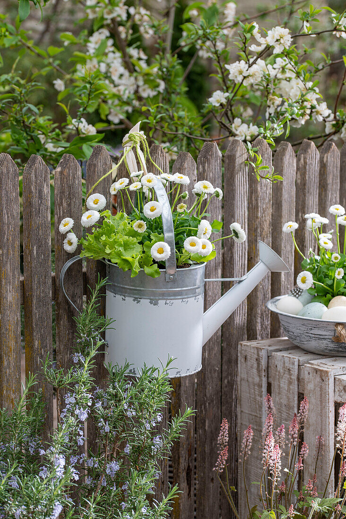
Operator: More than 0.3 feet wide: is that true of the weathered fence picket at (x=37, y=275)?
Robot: No.
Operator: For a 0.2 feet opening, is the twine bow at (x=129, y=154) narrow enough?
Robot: No.
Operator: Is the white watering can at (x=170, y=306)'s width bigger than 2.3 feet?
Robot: No.
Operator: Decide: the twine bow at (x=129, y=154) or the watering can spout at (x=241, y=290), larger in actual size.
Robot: watering can spout
